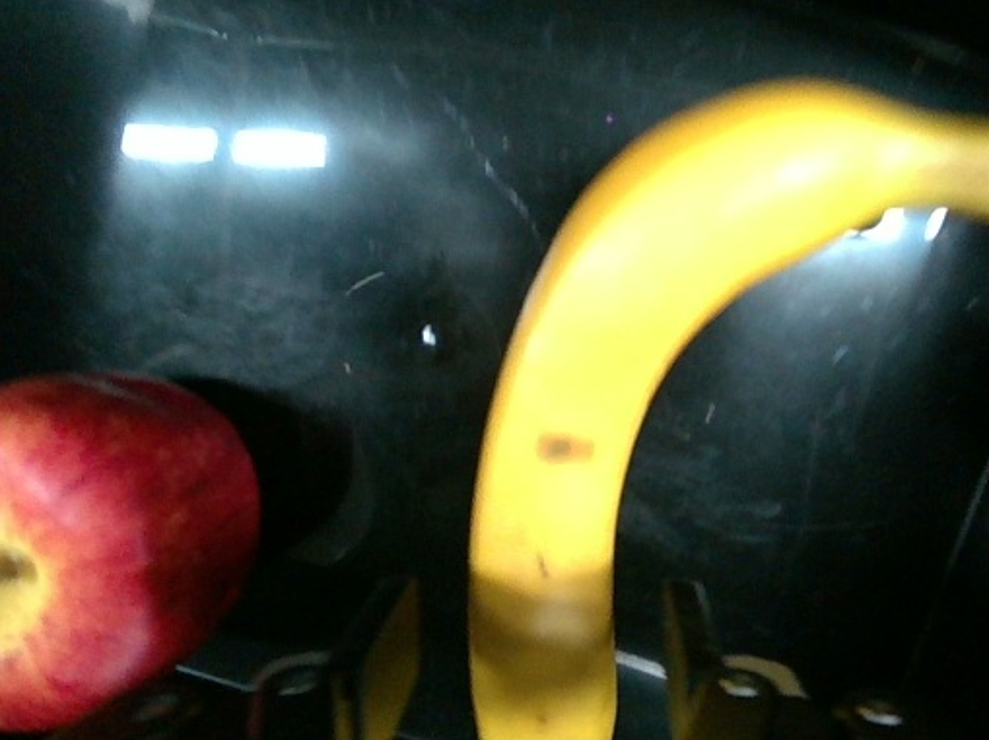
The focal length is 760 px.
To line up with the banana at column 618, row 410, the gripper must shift right.
